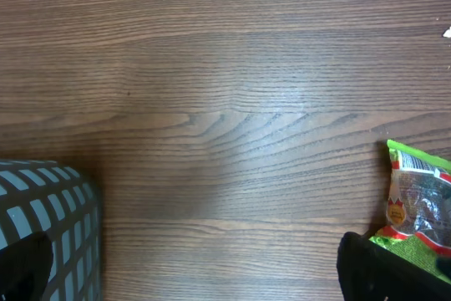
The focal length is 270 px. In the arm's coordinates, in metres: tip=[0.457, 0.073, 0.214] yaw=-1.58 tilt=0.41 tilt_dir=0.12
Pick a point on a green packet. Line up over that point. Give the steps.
Green packet: at (417, 235)
Going straight down, the gripper lands at: (200, 170)
Offset right in the image ≈ 0.233 m
Offset up in the image ≈ -0.064 m
Image right, in the arm's axes = (cos(yaw), sin(yaw)) = (cos(-1.58), sin(-1.58)) = (-0.009, -1.000)
Image up, in the arm's axes = (-sin(yaw), cos(yaw)) = (1.000, -0.009)
Move = offset right × image right + offset up × image up = 0.233 × (-0.009, -1.000) + (-0.064) × (1.000, -0.009) = (-0.066, -0.232) m
New position = tip + move = (0.457, 0.073) + (-0.066, -0.232) = (0.391, -0.159) m
Distance to move = √((-0.066)² + (-0.232)²) = 0.241 m
Lined up already (within 0.02 m)? 0.241 ≥ 0.02, so no
